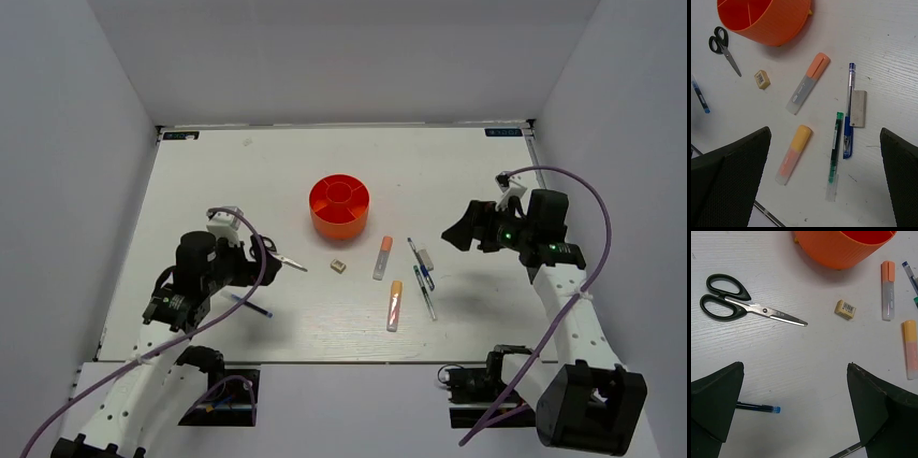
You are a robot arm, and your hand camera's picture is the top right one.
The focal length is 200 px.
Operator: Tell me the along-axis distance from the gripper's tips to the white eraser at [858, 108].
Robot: 10.5 cm
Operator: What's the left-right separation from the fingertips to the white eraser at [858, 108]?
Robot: 4.3 cm right
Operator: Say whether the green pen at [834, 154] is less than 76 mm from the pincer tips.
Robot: no
